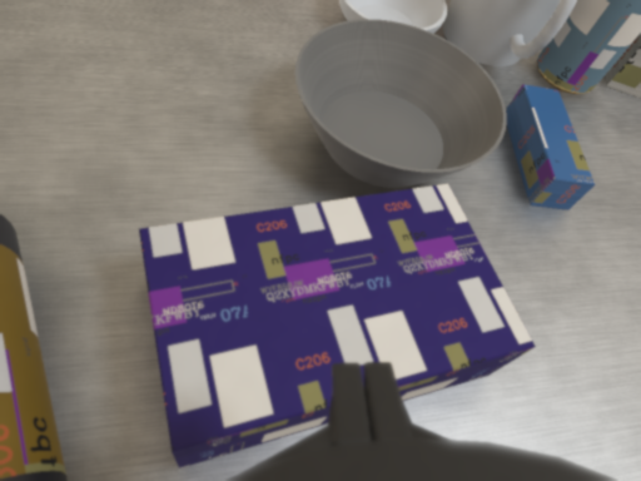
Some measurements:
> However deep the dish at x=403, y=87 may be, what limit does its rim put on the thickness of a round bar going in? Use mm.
128
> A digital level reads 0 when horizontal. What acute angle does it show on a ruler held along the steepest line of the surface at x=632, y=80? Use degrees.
90
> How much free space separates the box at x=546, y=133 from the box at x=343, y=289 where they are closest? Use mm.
86
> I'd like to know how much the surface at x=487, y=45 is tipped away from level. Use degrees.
85
